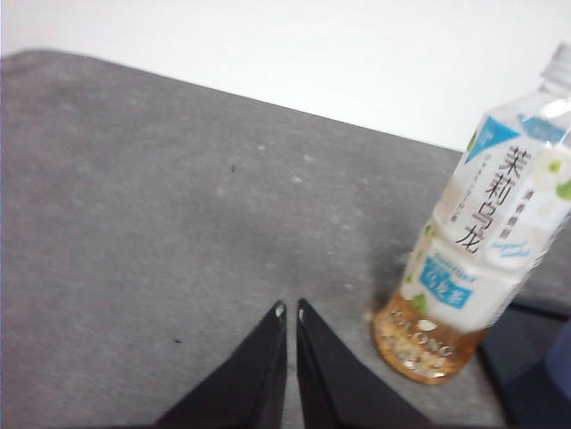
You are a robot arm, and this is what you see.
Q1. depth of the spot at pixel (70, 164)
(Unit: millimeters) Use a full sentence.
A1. The spot at pixel (70, 164) sits 388 mm from the camera.

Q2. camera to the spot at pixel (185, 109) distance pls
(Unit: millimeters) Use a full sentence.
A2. The distance from the camera to the spot at pixel (185, 109) is 581 mm.

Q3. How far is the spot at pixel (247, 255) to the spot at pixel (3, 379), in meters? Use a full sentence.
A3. distance from the spot at pixel (247, 255) to the spot at pixel (3, 379) is roughly 0.181 m

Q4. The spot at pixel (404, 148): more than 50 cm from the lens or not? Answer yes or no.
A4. Yes.

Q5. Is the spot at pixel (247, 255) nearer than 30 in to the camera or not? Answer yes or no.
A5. Yes.

